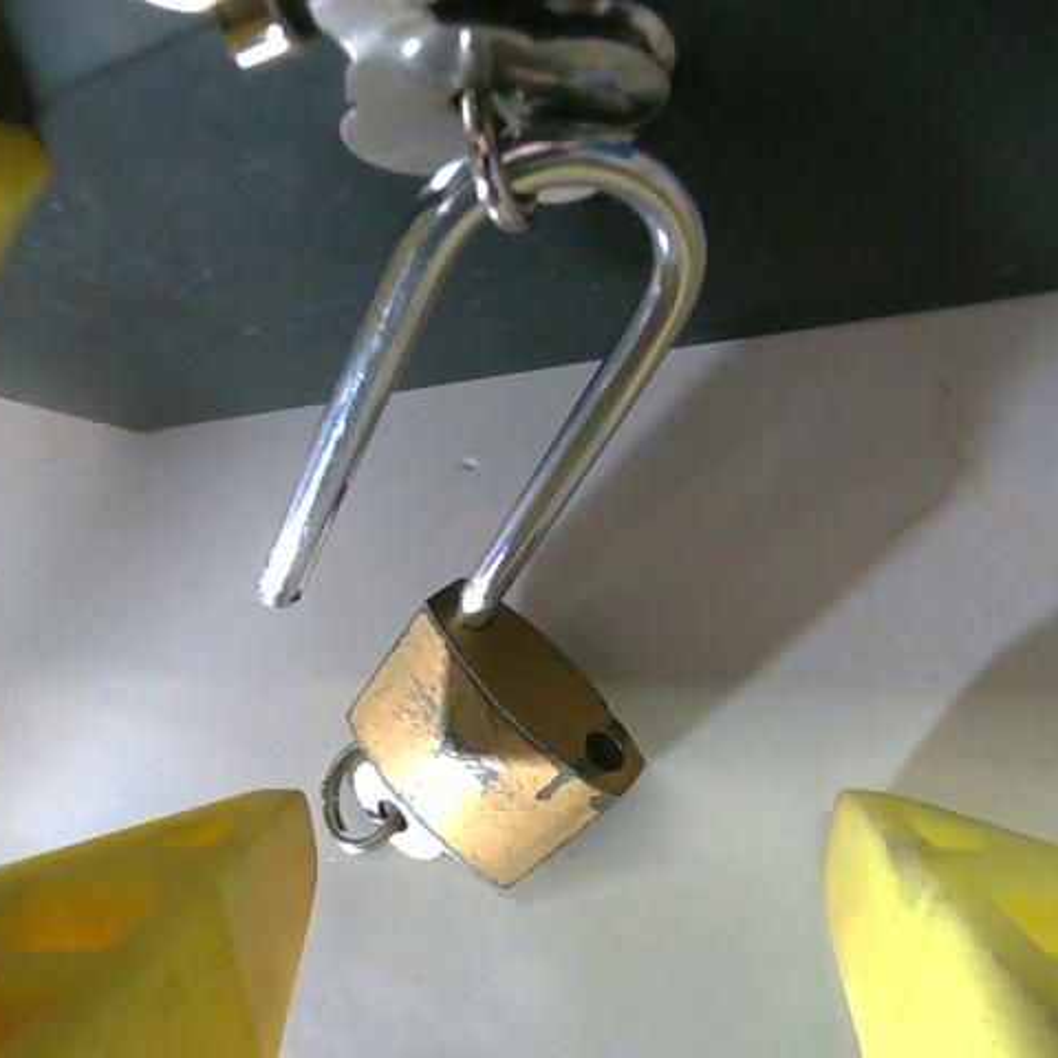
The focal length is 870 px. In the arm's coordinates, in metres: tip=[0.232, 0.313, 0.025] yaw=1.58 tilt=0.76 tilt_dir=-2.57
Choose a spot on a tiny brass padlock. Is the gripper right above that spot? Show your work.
Tiny brass padlock: at (492, 761)
Going straight down, the gripper lands at: (576, 838)
Gap right in the picture ≈ -0.006 m
Gap up in the picture ≈ 0.009 m
Picture right, in the arm's axes = (cos(yaw), sin(yaw)) = (cos(1.58), sin(1.58)) = (-0.009, 1.000)
Picture up, in the arm's axes = (-sin(yaw), cos(yaw)) = (-1.000, -0.009)
Move = gap right * picture right + gap up * picture up = -0.006 * (-0.009, 1.000) + 0.009 * (-1.000, -0.009) = (-0.009, -0.006) m
Target = tip + move = (0.232, 0.313) + (-0.009, -0.006) = (0.223, 0.307) m
Distance to move = sqrt((-0.009)^2 + (-0.006)^2) = 0.011 m
Lined up (within 0.02 m)? 0.011 < 0.02, so yes
